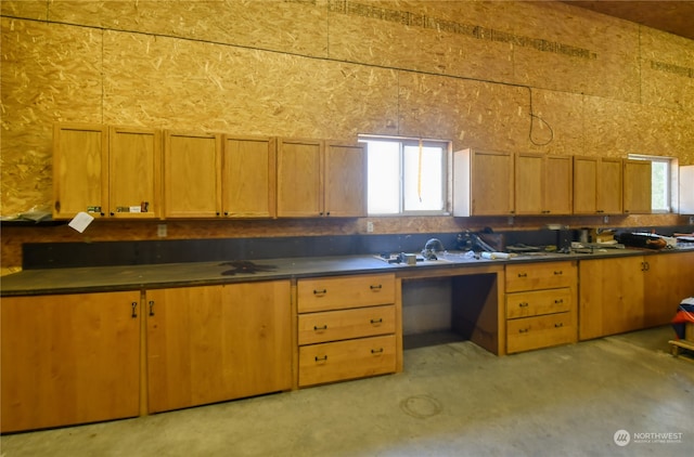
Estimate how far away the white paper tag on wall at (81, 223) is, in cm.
219.1
